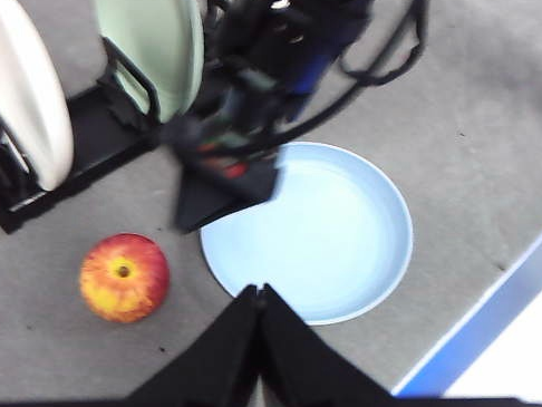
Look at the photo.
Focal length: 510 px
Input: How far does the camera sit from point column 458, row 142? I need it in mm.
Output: The range from the camera to point column 458, row 142 is 558 millimetres.
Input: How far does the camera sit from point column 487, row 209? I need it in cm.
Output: From the viewpoint of this photo, point column 487, row 209 is 51.2 centimetres away.
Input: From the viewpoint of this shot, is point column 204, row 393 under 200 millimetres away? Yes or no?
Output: yes
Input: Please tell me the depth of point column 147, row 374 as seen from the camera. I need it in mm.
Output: The camera is separated from point column 147, row 374 by 431 millimetres.
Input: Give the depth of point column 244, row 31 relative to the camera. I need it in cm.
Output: From the viewpoint of this photo, point column 244, row 31 is 27.7 centimetres away.
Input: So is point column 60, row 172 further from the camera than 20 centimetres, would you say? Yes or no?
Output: yes
